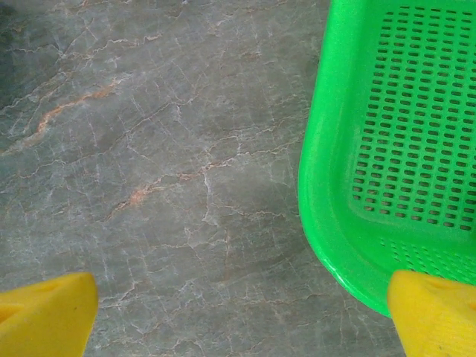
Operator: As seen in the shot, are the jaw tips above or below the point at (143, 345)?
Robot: In the shot, the jaw tips are above the point at (143, 345).
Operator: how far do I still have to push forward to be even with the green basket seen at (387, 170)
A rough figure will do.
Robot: I'd say 13 cm.
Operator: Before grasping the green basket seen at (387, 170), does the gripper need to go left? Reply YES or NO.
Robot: NO
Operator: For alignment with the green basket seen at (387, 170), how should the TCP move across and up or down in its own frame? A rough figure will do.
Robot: It's 11 cm to the right and 2 cm down in the gripper's frame.
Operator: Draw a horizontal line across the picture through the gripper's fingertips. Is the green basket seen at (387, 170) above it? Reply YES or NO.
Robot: YES.
